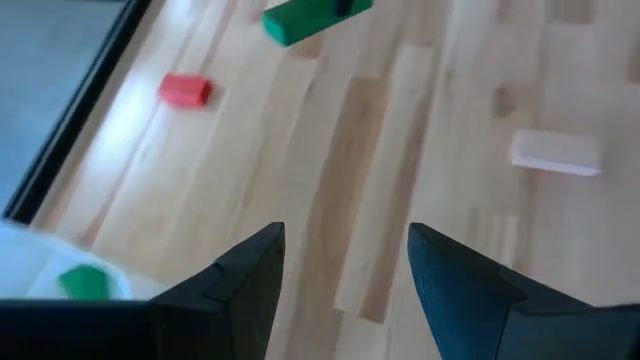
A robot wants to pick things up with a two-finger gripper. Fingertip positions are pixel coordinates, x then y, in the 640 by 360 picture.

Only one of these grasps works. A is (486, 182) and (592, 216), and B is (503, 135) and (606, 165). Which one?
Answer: B

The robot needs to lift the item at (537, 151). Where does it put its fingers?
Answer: [[548, 183], [552, 128]]

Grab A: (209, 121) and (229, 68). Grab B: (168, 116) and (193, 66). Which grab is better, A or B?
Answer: B

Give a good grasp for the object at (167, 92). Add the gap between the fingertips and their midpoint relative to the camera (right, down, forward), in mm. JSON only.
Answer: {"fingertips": [[178, 110], [195, 73]], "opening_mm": 52, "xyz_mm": [-161, -109, 386]}

